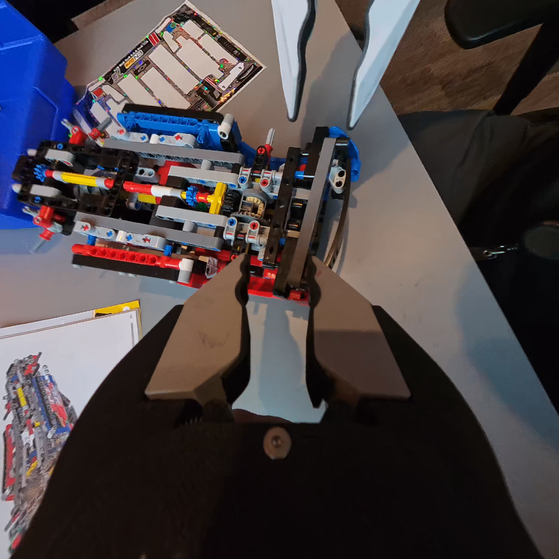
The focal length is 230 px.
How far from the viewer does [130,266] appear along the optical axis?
163mm

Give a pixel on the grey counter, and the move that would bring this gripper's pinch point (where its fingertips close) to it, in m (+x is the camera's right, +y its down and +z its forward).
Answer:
(408, 302), offset (0.107, 0.034, 0.042)

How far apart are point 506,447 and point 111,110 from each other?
50.0cm

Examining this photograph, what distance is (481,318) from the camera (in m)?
0.18

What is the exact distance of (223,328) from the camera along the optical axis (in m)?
0.08

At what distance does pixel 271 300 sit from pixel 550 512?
24.0cm

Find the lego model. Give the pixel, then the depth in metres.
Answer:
(187, 196), 0.163 metres

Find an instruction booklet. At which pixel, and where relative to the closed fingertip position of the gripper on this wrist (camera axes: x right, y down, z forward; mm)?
(60, 363), offset (-221, 100, 85)

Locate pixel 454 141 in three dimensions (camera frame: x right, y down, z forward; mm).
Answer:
(227, -179, 304)

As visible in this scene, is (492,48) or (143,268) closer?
(143,268)

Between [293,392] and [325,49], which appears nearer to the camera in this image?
[293,392]

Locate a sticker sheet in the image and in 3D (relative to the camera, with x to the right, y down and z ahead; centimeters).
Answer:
[181, 66], at (-11.6, -25.2, 27.7)

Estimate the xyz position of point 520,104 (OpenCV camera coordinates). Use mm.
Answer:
(913, -663, 888)

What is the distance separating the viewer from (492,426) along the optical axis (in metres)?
0.17

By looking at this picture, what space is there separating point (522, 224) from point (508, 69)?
1235mm

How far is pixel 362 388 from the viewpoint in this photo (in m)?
0.06

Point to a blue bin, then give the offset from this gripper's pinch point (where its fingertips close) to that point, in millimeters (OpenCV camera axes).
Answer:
[27, 121], offset (-251, -143, 82)

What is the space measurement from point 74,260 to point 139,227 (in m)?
0.06

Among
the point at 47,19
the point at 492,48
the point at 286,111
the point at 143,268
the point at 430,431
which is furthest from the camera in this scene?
the point at 492,48

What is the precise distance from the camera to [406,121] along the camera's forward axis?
0.33m

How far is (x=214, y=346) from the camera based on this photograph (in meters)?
0.08

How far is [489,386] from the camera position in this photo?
17.5 centimetres
